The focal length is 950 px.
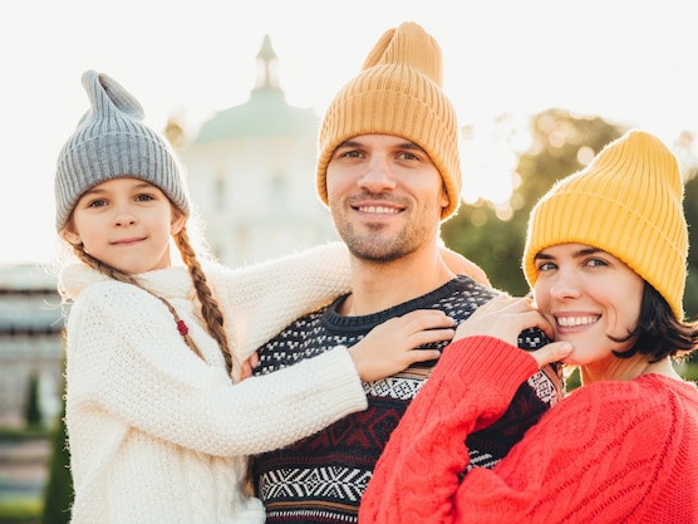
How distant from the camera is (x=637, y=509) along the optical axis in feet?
7.75

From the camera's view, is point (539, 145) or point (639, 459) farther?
point (539, 145)

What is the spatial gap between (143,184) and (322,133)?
0.69m

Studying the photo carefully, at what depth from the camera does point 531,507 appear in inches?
91.1

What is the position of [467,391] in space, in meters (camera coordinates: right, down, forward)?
(0.31, 0.34, 2.49)

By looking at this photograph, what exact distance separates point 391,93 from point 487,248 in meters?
26.4

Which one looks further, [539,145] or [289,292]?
[539,145]

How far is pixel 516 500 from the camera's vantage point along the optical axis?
232cm

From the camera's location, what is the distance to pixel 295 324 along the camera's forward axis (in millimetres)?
3448

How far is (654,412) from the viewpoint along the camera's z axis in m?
2.41

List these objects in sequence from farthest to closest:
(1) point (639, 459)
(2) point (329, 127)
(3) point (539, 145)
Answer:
(3) point (539, 145), (2) point (329, 127), (1) point (639, 459)

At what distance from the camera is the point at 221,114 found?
133 ft

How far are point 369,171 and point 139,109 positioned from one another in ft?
3.01

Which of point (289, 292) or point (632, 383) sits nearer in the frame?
point (632, 383)

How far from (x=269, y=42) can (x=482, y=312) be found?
42416 mm

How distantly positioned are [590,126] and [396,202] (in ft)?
101

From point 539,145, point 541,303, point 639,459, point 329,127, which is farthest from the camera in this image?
point 539,145

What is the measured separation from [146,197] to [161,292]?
12.8 inches

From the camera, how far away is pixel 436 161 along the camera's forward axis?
323 centimetres

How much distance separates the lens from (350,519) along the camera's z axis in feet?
9.04

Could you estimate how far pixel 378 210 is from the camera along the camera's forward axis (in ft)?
10.2

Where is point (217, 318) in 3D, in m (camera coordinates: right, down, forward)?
(-0.45, 0.19, 3.27)

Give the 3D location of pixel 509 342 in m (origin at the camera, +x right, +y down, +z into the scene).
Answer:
(0.44, 0.22, 2.59)
